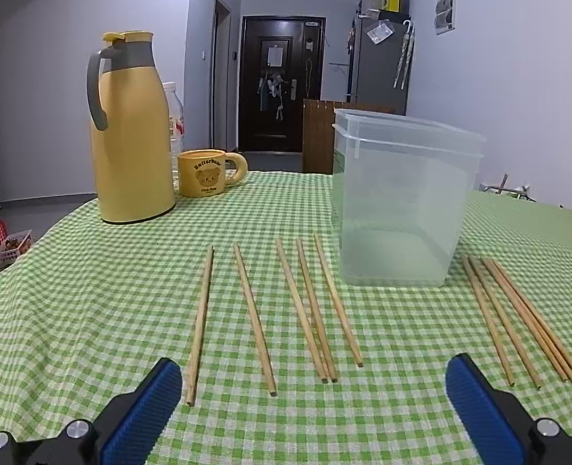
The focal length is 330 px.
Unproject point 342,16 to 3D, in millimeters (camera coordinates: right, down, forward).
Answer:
(739, -3198, 4003)

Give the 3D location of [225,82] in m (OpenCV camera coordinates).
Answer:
(-0.811, -1.972, 3.956)

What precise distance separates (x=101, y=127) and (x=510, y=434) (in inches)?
21.47

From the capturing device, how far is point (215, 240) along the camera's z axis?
44.8 centimetres

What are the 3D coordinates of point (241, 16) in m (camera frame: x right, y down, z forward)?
(-0.711, -3.207, 4.072)

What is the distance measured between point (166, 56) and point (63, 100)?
1197 millimetres

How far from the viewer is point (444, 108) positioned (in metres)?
2.069

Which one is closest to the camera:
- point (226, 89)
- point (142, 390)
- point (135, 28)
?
point (142, 390)

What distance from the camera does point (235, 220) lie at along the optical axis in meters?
0.512

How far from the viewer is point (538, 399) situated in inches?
7.37

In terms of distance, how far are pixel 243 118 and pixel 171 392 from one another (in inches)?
197.26

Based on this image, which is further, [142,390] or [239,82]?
[239,82]

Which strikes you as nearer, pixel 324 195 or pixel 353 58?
pixel 324 195

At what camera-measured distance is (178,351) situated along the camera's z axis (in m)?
0.253

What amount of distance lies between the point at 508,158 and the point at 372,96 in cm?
190.0

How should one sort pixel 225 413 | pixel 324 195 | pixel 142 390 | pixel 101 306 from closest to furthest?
1. pixel 142 390
2. pixel 225 413
3. pixel 101 306
4. pixel 324 195

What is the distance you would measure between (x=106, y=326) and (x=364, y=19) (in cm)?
334.2

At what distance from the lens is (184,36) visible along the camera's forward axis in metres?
2.321

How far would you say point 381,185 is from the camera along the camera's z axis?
0.303 metres

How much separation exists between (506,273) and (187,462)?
0.440 m

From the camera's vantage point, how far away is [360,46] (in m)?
2.742

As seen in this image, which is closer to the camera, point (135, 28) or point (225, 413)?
point (225, 413)

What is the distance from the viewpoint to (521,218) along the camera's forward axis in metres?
0.603
